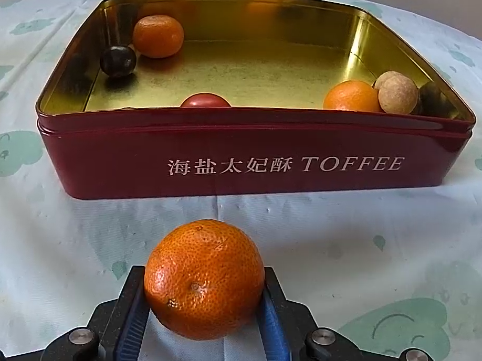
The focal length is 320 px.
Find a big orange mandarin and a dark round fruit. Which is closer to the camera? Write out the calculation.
Big orange mandarin: pixel (203, 277), depth ≈ 9.6 cm
Dark round fruit: pixel (118, 62), depth ≈ 21.7 cm
Compare the depths: 9.6 < 21.7
Answer: big orange mandarin
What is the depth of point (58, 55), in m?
0.264
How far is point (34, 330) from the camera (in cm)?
11.1
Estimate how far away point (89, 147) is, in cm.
13.1
